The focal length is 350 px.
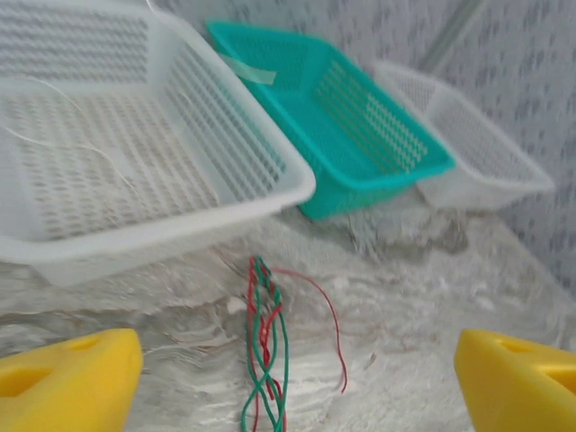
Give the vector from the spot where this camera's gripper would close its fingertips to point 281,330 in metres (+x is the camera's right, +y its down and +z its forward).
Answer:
(-0.012, 0.076, 0.250)

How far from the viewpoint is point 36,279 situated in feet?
0.93

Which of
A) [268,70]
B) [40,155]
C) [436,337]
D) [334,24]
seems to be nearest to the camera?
[40,155]

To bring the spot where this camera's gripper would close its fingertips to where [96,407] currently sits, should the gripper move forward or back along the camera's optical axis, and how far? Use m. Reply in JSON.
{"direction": "back", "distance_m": 0.017}

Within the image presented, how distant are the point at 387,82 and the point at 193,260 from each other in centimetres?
48.9

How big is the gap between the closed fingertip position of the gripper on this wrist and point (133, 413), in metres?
0.22

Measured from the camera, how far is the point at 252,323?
0.33 m

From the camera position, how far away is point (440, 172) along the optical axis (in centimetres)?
47.1

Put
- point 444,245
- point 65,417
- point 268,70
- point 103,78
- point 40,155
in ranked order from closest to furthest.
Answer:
point 65,417 → point 40,155 → point 103,78 → point 444,245 → point 268,70

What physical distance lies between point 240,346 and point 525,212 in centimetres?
66.6

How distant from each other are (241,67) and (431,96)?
0.53 meters

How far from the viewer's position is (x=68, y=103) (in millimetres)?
422

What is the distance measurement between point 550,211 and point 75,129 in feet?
2.63

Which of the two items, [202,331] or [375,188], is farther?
[375,188]

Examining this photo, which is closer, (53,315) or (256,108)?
(53,315)

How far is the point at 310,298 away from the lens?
0.38 m

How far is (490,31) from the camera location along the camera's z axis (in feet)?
2.41

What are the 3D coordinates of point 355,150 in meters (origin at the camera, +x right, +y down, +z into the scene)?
(0.110, -0.116, 0.621)

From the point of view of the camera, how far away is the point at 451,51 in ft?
2.63

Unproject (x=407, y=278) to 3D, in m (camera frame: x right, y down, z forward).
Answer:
(0.152, 0.082, 0.466)

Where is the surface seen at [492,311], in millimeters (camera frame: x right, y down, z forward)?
(280, 133, 489)

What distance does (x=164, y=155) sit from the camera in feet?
1.41

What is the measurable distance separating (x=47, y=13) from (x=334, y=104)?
43.6 centimetres

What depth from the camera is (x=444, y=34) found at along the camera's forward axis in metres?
0.79

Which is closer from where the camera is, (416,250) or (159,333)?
(159,333)

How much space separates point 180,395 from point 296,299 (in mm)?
146

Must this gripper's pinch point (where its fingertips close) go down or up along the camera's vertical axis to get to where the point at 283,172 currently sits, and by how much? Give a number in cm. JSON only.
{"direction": "up", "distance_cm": 8.0}
